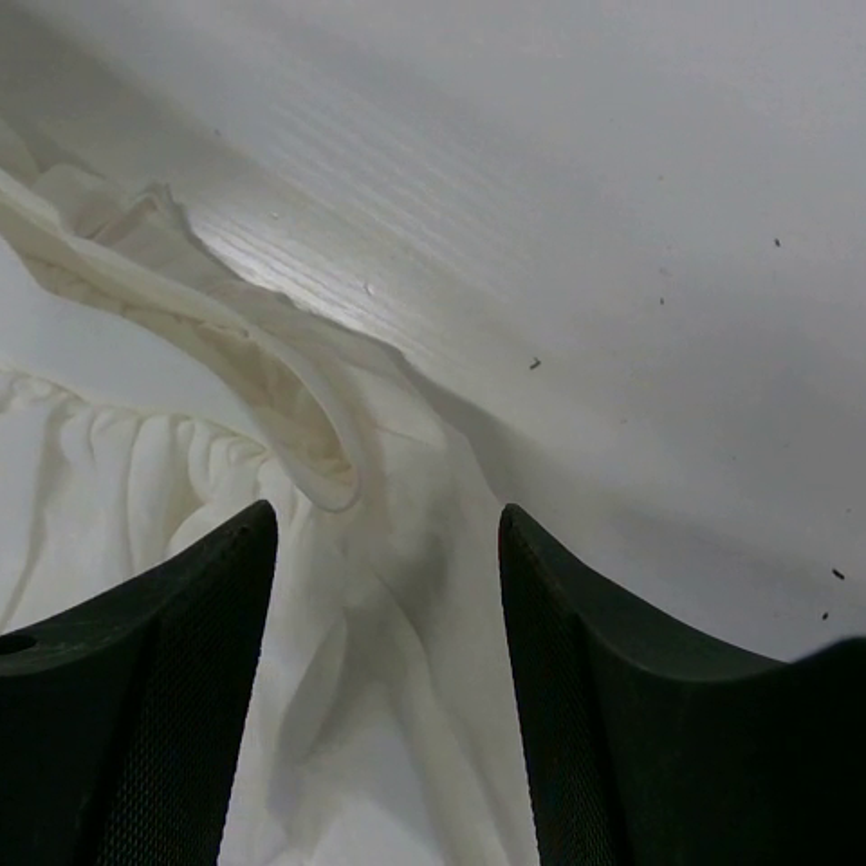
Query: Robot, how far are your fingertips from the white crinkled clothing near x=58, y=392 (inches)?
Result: 4.1 in
